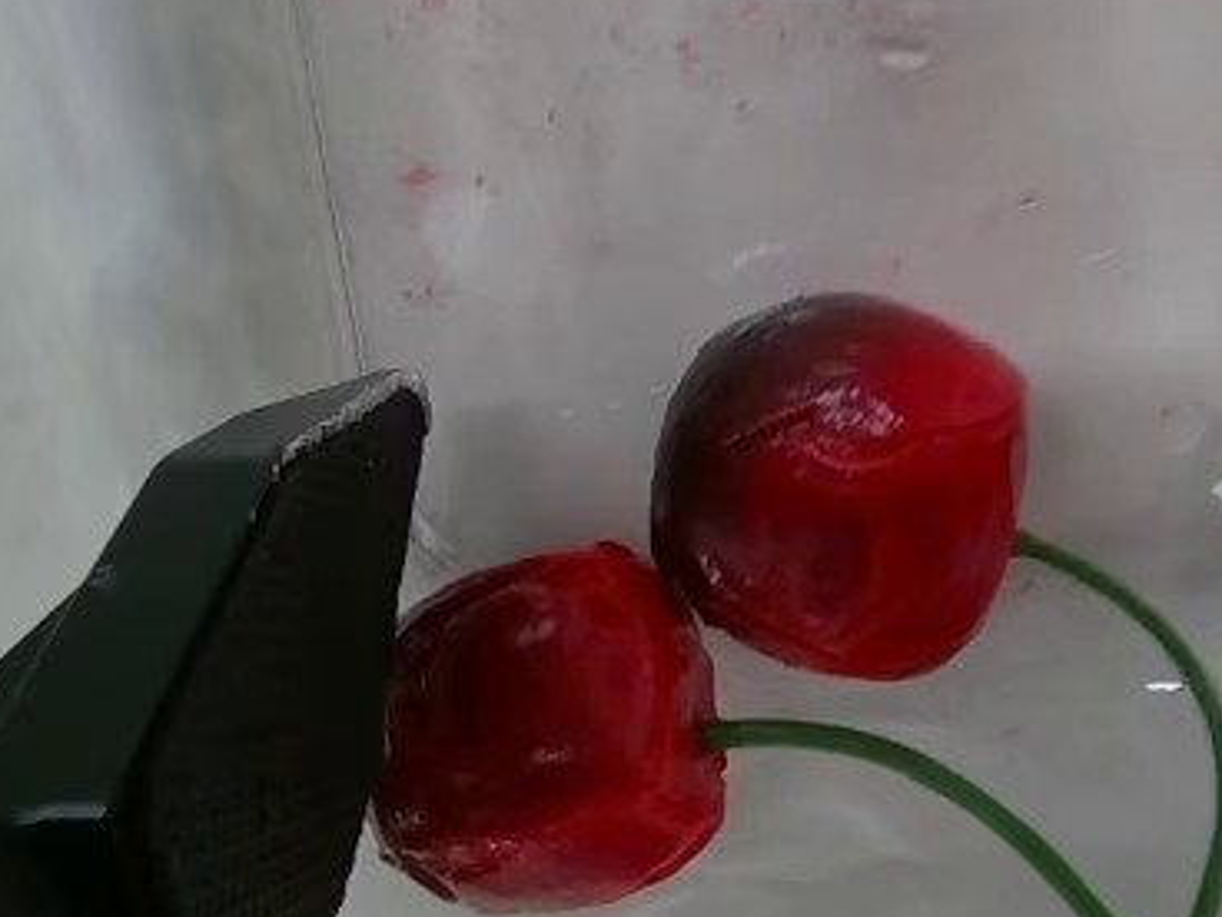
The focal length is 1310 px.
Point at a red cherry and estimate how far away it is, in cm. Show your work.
Location: (841, 433)
Edge pixels: (790, 662), (889, 300)
Apparent span = sqrt((889 - 790)^2 + (662 - 300)^2) = 375 px
Real span: about 2.8 cm
Distance from the camera = focal length * real span / apparent span = 1310 * 2.8 / 375 = 9.8 cm
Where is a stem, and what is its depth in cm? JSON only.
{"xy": [745, 732], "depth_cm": 11.4}
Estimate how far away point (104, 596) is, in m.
0.065
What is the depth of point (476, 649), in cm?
9.6
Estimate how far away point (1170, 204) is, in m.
0.114
